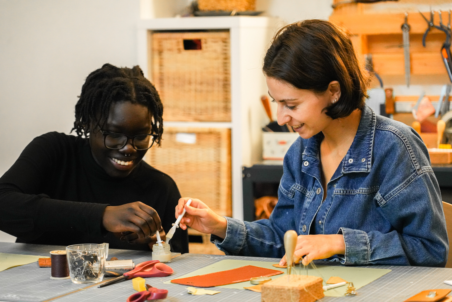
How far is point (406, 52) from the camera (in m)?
3.100
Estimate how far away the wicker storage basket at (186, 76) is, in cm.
309.0
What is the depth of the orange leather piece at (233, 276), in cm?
199.9
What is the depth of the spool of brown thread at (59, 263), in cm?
202.7
